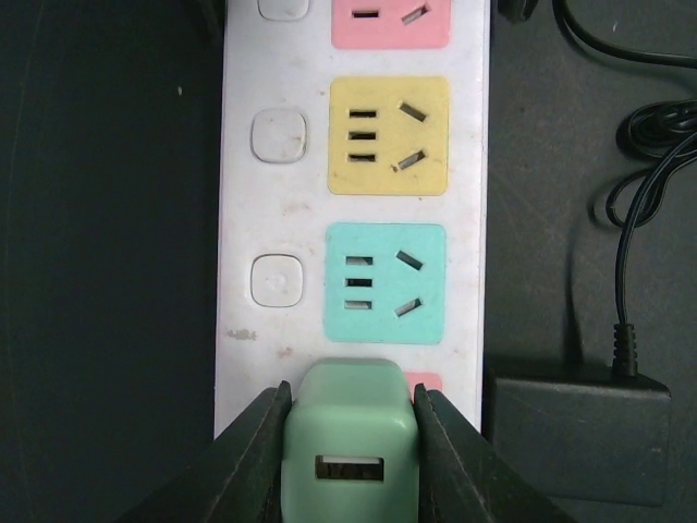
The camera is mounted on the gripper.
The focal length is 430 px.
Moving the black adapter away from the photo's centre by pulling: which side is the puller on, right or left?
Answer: Right.
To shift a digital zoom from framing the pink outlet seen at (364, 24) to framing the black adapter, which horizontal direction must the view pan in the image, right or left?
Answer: Right.
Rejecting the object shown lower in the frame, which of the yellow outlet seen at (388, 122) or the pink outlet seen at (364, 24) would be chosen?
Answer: The pink outlet.
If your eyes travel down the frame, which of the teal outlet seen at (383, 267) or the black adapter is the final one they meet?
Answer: The black adapter.
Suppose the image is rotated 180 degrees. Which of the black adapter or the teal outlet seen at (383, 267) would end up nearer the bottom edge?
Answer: The teal outlet.
